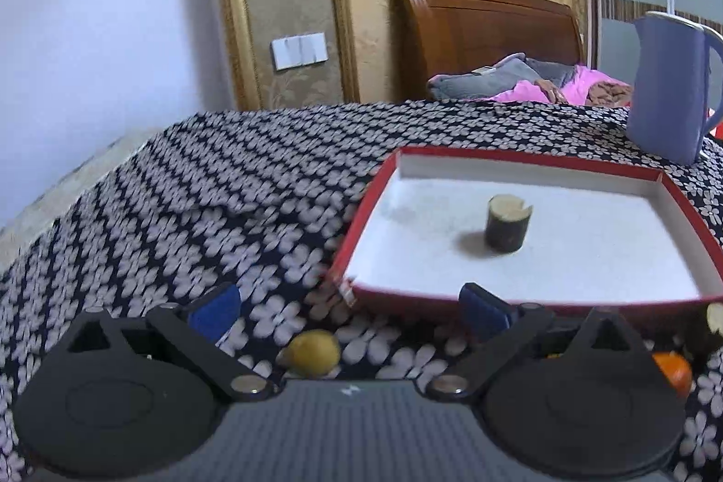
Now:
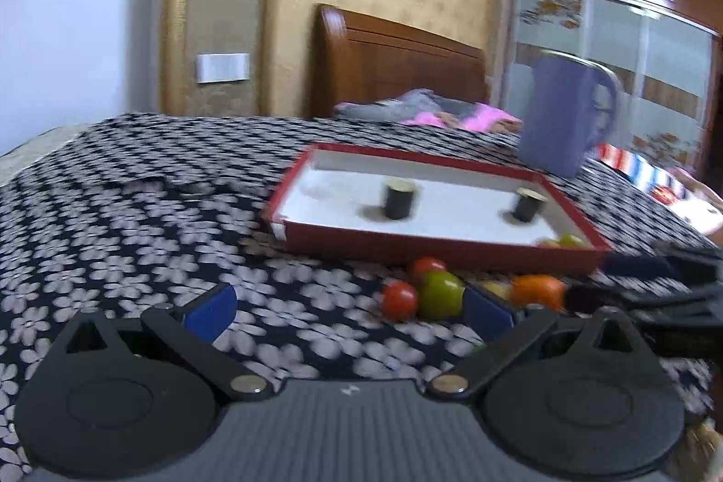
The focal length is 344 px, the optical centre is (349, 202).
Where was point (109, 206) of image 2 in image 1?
[164, 241]
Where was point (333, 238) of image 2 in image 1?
[416, 304]
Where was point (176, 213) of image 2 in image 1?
[236, 250]
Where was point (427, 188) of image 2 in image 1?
[536, 199]
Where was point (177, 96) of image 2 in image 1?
[251, 87]
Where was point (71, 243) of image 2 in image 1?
[119, 293]
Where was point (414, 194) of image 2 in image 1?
[523, 222]
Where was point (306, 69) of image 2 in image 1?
[390, 42]
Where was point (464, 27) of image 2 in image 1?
out of view
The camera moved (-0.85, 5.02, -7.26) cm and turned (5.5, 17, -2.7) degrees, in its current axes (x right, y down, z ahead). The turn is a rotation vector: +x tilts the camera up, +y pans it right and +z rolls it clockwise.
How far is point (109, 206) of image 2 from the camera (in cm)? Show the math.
Match in image 1: (164, 241)
Lens distortion: too large to triangulate
Estimated depth ≈ 30.9 cm
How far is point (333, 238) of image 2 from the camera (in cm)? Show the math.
Match in image 1: (416, 304)
Lens distortion: small
Corrected for the turn = (416, 304) rotated by (-5.5, -17, 2.7) degrees = (308, 341)
Disparity in y = 341 − 238 = 103 px
Pixels from centre = 341 − 202 = 139 px
Depth = (focal length × move down − pixels from centre × move ahead) / disparity = (344 × 5.02 − 139 × (-7.26)) / 103 = (1726.88 − (-1009.14)) / 103 = 2736.02 / 103 = 26.6 cm
